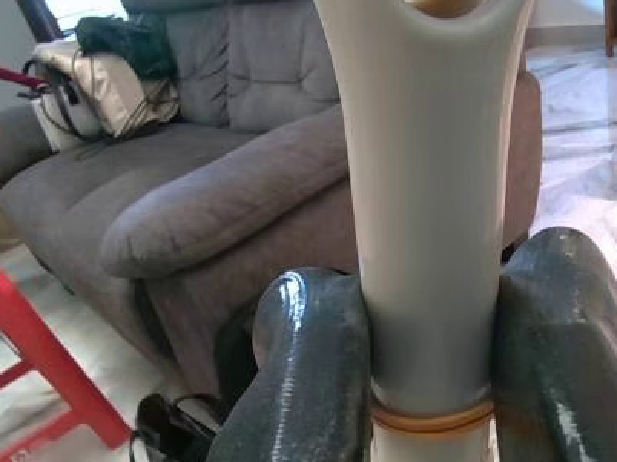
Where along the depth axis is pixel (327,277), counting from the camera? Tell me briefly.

9.9 cm.

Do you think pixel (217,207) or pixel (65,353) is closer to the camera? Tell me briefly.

I'd say pixel (217,207).

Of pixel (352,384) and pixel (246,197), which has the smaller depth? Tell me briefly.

It looks like pixel (352,384) is nearer.

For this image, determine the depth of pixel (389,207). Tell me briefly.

Looks like 7.7 cm.

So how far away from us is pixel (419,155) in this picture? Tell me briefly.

Around 7.4 cm.

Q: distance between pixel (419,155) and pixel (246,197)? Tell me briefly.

Looks like 83.4 cm.

